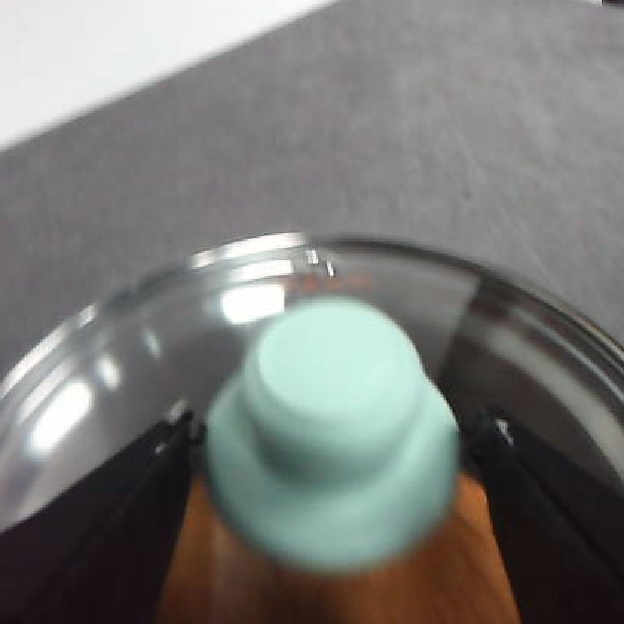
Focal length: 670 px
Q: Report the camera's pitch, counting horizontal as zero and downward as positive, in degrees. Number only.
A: 47
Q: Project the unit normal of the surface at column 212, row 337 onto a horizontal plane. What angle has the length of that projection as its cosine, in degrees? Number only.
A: 59
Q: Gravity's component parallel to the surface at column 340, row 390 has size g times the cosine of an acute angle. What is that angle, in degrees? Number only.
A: 82
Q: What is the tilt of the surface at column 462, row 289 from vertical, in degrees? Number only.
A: 60
